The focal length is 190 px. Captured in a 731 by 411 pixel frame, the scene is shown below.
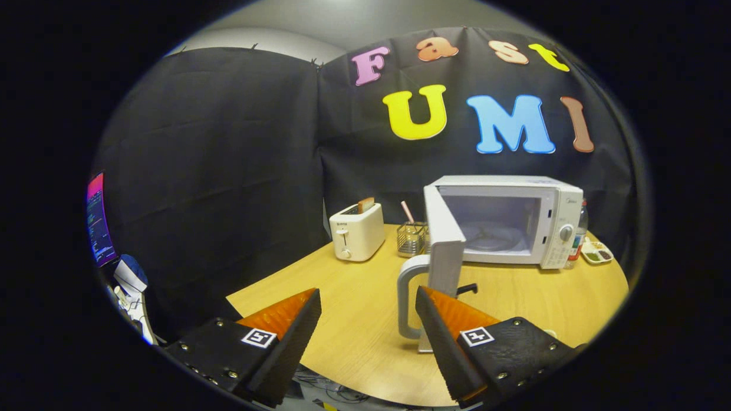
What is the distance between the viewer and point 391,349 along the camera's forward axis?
9.07 inches

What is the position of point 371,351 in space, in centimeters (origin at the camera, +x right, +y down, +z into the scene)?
(0.8, 28.0, 23.4)

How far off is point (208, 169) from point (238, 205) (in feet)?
0.74

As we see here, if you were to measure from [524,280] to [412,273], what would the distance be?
36.7 cm

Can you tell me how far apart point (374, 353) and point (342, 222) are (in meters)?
0.39

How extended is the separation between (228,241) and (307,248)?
431mm

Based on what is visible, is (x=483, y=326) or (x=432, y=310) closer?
(x=483, y=326)

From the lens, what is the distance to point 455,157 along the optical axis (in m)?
0.71

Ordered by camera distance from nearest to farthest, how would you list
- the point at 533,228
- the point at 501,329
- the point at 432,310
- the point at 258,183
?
1. the point at 501,329
2. the point at 432,310
3. the point at 533,228
4. the point at 258,183

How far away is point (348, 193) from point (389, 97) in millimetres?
609

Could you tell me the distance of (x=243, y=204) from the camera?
71.3cm

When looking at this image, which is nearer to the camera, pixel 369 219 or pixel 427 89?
pixel 369 219

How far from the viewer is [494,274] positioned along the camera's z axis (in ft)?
1.18

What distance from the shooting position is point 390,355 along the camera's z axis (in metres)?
0.22

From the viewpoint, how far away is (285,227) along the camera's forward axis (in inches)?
34.60

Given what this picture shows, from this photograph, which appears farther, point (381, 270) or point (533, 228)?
point (381, 270)

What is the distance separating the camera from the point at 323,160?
40.99 inches

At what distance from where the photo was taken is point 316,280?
0.49 metres

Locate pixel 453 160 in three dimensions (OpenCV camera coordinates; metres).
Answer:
(0.359, -0.220, 0.724)

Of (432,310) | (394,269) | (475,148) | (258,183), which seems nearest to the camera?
(432,310)

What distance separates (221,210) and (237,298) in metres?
0.42

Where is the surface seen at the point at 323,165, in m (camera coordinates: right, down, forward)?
(-0.237, -0.260, 1.051)

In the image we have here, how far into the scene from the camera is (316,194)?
1.02 metres
